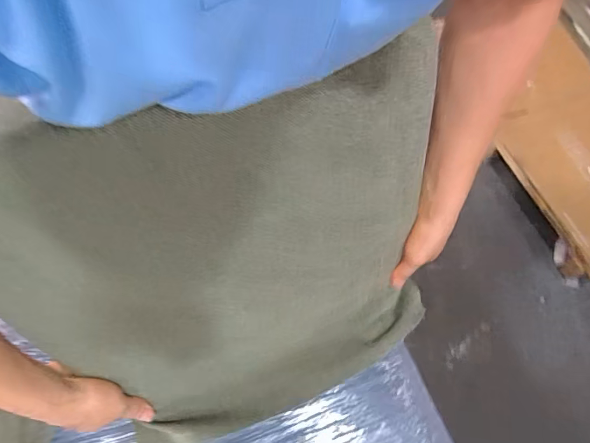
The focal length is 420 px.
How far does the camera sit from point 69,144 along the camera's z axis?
0.287 meters

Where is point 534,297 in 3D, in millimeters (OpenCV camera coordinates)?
(773, 249, 1338)

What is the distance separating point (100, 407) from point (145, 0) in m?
0.395

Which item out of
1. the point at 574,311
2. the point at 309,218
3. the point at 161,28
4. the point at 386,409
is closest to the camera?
the point at 161,28

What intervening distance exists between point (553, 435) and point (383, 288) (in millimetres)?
1000

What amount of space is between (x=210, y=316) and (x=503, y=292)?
3.861 ft

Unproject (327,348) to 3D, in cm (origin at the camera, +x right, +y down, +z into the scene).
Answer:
(4.4, 17.6, 55.9)

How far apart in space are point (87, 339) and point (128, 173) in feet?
0.626

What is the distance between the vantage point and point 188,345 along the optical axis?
17.96 inches

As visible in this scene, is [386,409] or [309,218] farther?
[386,409]

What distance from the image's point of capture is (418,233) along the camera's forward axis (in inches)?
21.16

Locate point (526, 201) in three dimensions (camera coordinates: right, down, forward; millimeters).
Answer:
(764, -57, 1412)

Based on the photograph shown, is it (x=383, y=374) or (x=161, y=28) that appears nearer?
(x=161, y=28)

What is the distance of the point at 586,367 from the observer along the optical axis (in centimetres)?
123.1

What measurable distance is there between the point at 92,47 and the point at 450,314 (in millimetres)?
1275

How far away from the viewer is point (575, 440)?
1151 mm

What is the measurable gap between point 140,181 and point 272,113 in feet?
0.364

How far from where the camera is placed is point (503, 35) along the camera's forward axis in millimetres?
406

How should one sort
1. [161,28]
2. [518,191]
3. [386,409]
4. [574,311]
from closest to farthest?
[161,28]
[386,409]
[574,311]
[518,191]

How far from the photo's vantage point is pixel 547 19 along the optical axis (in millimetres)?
386

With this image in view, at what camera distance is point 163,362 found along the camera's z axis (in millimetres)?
464

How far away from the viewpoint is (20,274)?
324mm

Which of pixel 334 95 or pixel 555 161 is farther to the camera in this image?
pixel 555 161
